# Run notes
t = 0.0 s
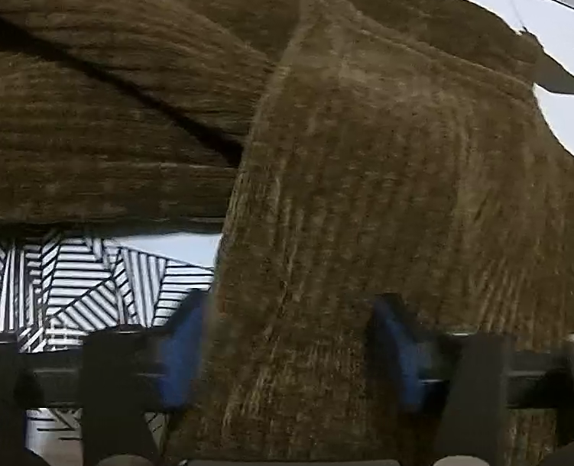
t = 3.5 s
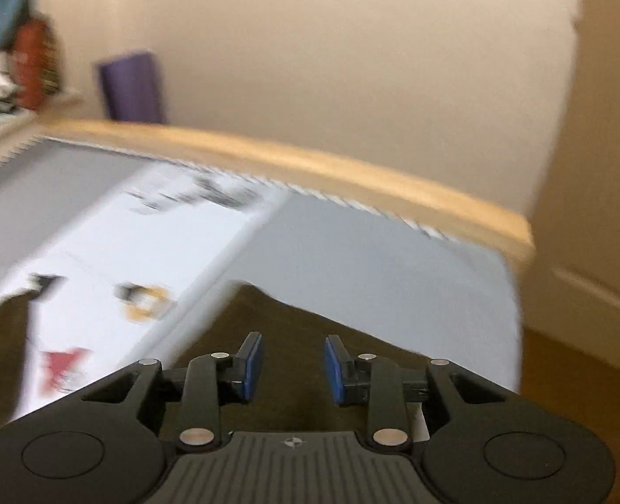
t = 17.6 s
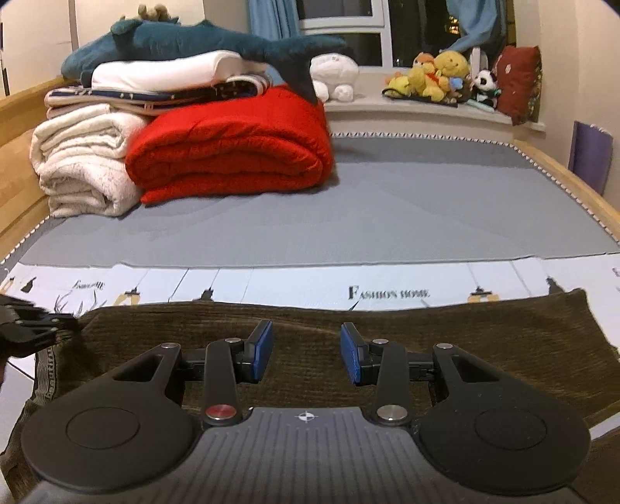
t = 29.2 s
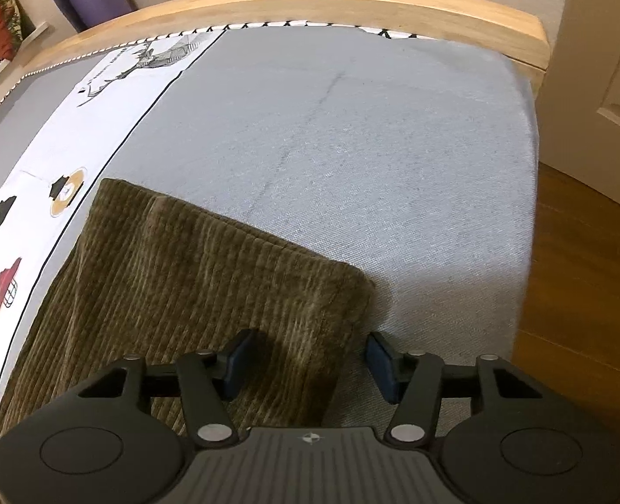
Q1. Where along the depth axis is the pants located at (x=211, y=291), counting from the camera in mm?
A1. 165 mm

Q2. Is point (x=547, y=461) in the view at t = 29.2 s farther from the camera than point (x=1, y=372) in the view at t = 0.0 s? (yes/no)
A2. no

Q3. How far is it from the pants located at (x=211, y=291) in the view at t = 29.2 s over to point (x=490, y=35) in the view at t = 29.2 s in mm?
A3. 308 mm

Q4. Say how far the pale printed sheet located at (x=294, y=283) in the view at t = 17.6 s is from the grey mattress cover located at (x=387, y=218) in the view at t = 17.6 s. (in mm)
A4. 262 mm

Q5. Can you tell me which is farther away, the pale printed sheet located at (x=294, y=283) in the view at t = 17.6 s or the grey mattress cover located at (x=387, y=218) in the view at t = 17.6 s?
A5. the grey mattress cover

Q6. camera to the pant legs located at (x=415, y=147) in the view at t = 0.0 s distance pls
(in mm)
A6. 179 mm

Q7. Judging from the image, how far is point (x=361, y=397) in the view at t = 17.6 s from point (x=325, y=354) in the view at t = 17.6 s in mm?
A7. 74 mm

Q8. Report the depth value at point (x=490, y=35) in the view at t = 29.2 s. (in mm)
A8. 212 mm

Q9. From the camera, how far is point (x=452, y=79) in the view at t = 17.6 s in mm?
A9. 1009 mm

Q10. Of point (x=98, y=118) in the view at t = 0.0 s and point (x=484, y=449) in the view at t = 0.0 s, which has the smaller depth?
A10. point (x=484, y=449) in the view at t = 0.0 s

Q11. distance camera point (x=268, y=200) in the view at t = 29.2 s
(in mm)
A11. 201 mm

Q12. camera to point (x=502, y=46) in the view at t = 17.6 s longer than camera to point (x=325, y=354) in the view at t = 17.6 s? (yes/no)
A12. yes

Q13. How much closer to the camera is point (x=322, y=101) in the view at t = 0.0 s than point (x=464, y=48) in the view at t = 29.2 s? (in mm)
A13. 54 mm

